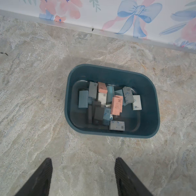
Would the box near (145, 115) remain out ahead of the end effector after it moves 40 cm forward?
No.
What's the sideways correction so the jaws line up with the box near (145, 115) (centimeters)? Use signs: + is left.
-17.9
